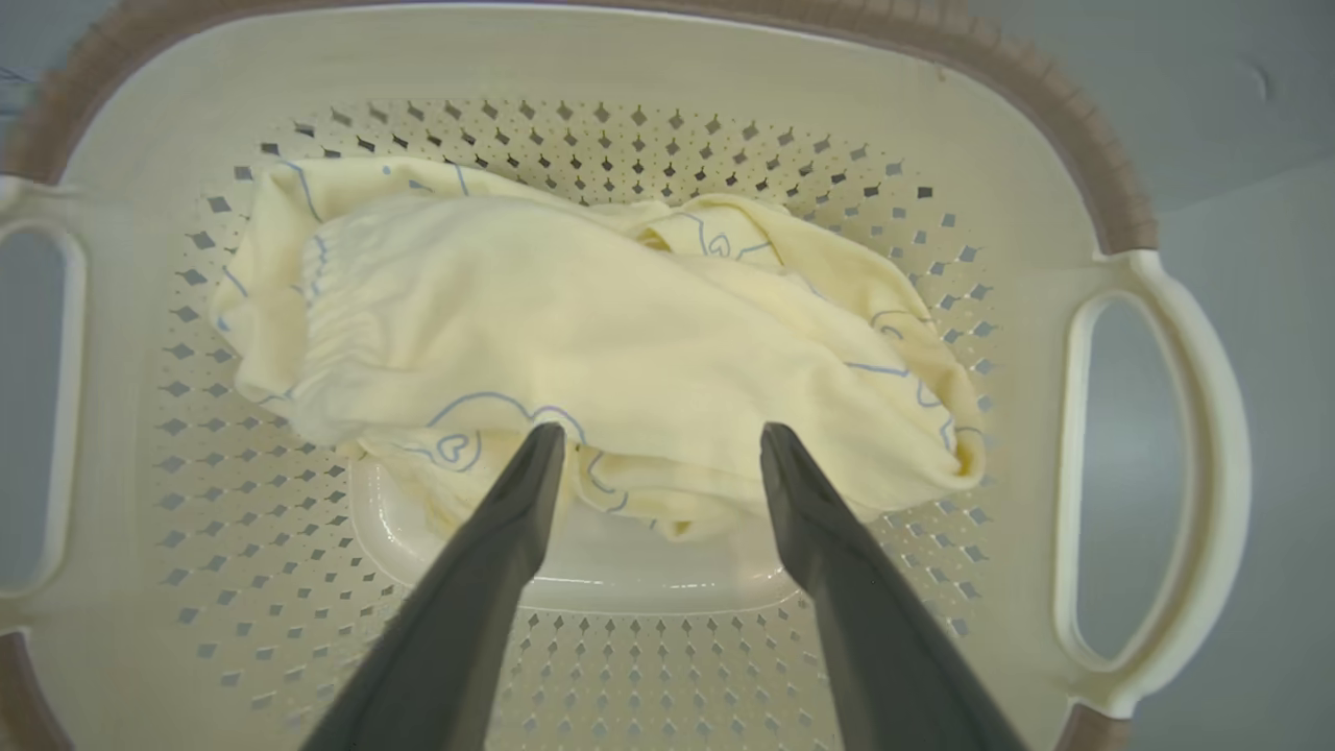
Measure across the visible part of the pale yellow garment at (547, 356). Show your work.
True size ~ 26.2 cm
Edges: (212, 318), (975, 406)
Size in pixels = sqrt((975 - 212)**2 + (406 - 318)**2) = 768 px
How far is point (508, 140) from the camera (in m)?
0.167
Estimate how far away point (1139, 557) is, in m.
0.299
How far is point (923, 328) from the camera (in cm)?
18.1
